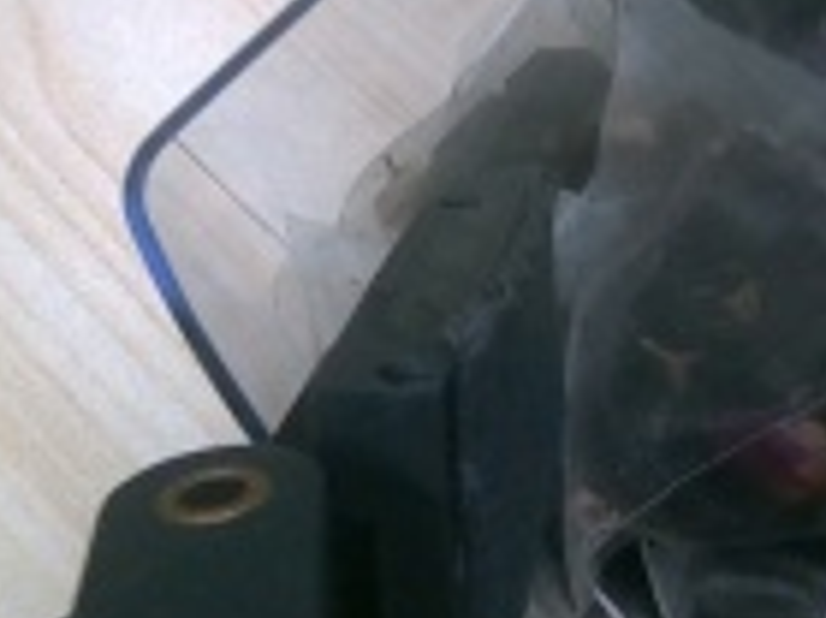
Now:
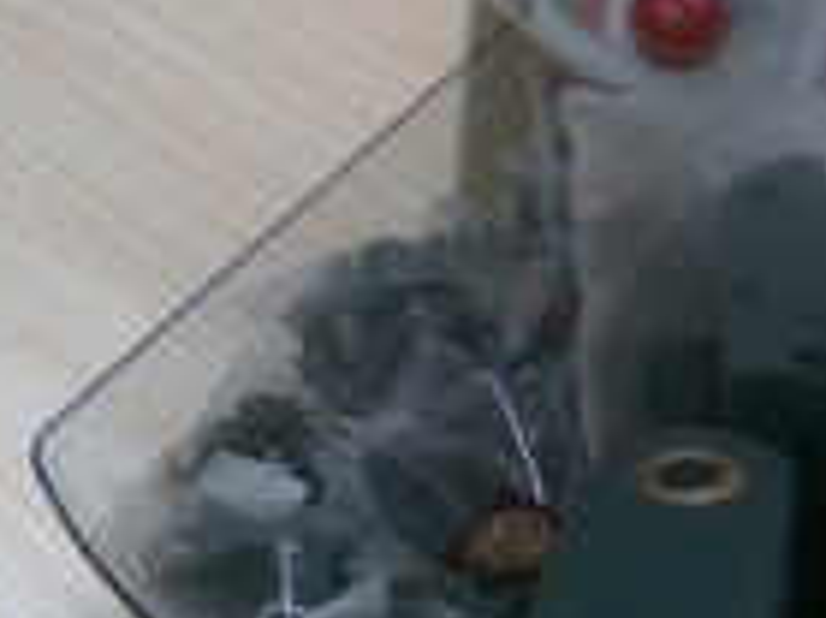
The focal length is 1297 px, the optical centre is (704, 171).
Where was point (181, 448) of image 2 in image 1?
[411, 145]
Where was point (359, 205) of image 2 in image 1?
out of view
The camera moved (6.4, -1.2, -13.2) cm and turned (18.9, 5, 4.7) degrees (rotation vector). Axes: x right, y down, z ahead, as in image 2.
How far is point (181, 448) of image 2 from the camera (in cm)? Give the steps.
Same point in image 1: (411, 145)
Lens distortion: small
Without the rotation = (411, 145) rotated by (-18.9, -5, -4.7) degrees = (286, 623)
Disparity in y = 623 - 448 = 175 px
Pixels from centre = 623 - 171 = 452 px
Depth = (focal length * move down - pixels from centre * move ahead) / disparity = (1297 * (-1.2) - 452 * (-13.2)) / 175 = (-1556.4 - (-5966.4)) / 175 = 4410 / 175 = 25.2 cm
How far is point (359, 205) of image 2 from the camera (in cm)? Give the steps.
Same point in image 1: out of view, so can't triangulate
Estimated depth: about 27.0 cm
